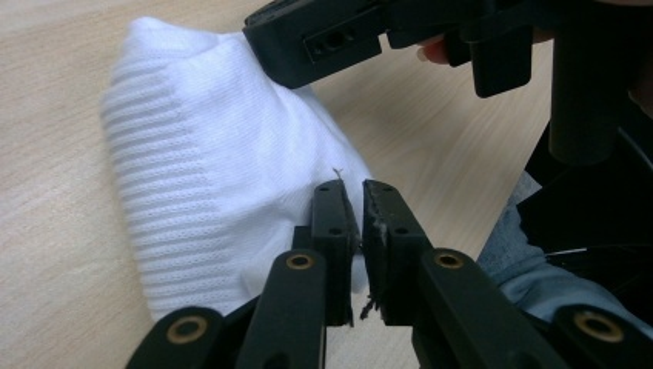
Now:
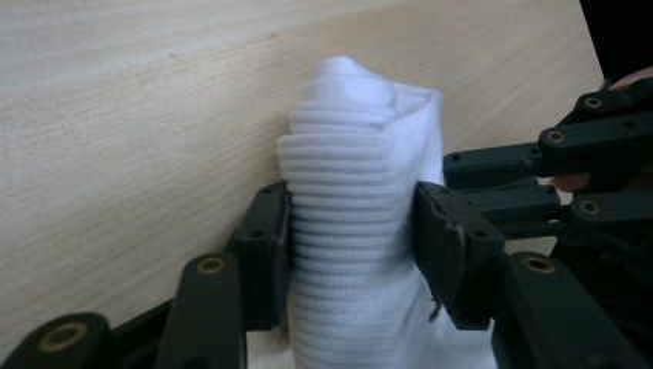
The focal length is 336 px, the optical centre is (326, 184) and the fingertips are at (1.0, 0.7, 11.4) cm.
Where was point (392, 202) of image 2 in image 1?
[197, 137]
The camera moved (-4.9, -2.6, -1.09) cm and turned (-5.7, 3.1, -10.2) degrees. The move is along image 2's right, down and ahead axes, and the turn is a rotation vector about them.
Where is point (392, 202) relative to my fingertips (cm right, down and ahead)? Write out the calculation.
Same point in image 1: (197, 137)
Lens distortion: small
Corrected for the turn = (197, 137) rotated by (5.7, -3.1, 10.2) degrees = (187, 76)
Shift in x = 187 - 392 = -205 px
Pixels from centre = 187 - 326 = -139 px
Depth = (focal length * move right - pixels from centre * move ahead) / shift = (336 * (-4.9) - (-139) * (-1.09)) / (-205) = (-1646.4 - 151.51) / (-205) = -1797.91 / (-205) = 8.8 cm
Right of the camera = (x - centre x) * depth / focal length = (392 - 326) * 8.8 / 336 = 1.7 cm
Down from the camera = (y - centre y) * depth / focal length = (202 - 184) * 8.8 / 336 = 0.5 cm
Offset = (right, down, depth) - fingertips = (1.7, 0.5, 8.8) - (1.0, 0.7, 11.4) = (0.7, -0.2, -2.6) cm
Would the fingertips close on that exact spot? maybe
